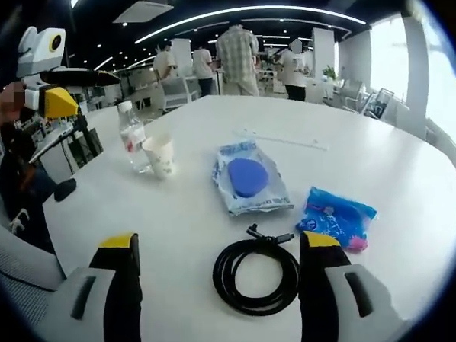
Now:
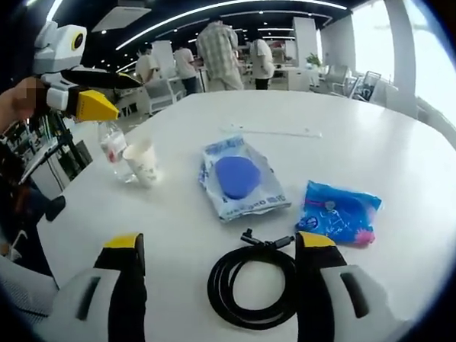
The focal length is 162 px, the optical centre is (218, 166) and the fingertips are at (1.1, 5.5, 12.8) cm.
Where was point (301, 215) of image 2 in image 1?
[302, 217]
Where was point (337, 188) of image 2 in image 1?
[336, 195]
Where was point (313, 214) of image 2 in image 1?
[313, 217]
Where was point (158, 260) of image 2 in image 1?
[167, 245]
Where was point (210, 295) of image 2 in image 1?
[215, 281]
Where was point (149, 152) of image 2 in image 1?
[168, 146]
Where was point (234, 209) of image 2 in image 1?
[242, 206]
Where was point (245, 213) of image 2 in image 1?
[253, 209]
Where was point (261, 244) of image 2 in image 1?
[264, 238]
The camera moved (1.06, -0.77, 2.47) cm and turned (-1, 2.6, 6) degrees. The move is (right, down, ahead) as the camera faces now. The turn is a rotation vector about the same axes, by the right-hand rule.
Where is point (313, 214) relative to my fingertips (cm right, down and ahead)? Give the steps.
Match in image 1: (313, 217)
Lens distortion: large, but it mostly cancels out here
Corrected for the turn = (313, 217) rotated by (1, -2.6, -6) degrees = (307, 203)
Disparity in y = 203 - 214 = -11 px
Pixels from centre = 203 - 166 = 37 px
Depth = (focal length * move down - pixels from centre * move ahead) / disparity = (162 * (-0.77) - 37 * 2.47) / (-11) = (-124.74 - 91.39) / (-11) = -216.13 / (-11) = 19.6 cm
Right of the camera ~ 13.5 cm
Down from the camera ~ 6.9 cm
Offset = (right, down, depth) - fingertips = (13.5, 6.9, 19.6) - (1.1, 5.5, 12.8) = (12.4, 1.4, 6.8) cm
Between the fingers? no
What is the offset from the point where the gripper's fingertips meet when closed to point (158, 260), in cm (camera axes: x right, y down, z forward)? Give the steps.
Match in image 1: (167, 245)
Lens distortion: too large to triangulate
Depth by eye ~ 18.5 cm
Right of the camera ~ -8.3 cm
Down from the camera ~ 13.0 cm
Offset = (right, down, depth) - fingertips = (-8.3, 13.0, 18.5) - (1.1, 5.5, 12.8) = (-9.4, 7.5, 5.7) cm
Between the fingers? no
